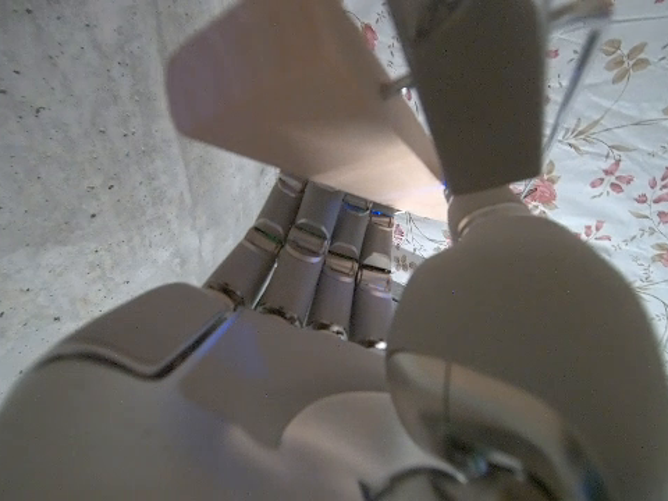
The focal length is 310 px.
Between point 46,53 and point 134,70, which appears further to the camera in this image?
point 134,70

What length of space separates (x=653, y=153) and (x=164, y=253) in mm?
1004

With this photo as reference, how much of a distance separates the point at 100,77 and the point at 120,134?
0.292ft

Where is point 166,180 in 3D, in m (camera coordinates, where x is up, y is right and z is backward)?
(0.143, -0.371, -0.701)

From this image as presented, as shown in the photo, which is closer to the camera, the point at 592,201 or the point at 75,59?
the point at 75,59

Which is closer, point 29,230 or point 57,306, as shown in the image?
point 29,230

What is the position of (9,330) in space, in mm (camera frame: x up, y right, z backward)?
(-119, -520, -504)

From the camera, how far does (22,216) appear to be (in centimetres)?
46.3

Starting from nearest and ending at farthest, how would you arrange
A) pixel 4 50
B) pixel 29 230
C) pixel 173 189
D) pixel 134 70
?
pixel 4 50, pixel 29 230, pixel 134 70, pixel 173 189

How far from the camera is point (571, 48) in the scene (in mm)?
476

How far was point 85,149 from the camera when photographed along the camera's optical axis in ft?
1.683

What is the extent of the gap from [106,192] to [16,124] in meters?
0.169

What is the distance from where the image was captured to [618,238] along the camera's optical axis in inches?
23.24

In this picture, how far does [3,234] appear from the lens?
0.448m

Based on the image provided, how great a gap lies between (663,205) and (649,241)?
71 mm

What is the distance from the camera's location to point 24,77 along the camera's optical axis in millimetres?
407

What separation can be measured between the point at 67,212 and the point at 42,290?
0.131 metres

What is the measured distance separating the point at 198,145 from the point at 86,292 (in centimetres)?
37.5

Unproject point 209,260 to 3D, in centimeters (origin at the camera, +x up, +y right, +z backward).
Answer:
(-3.3, -40.1, -100.9)

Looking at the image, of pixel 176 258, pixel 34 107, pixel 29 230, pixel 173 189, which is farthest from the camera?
pixel 176 258

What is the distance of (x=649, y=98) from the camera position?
18.37 inches

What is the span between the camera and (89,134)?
0.510 m

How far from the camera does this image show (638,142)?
0.500m
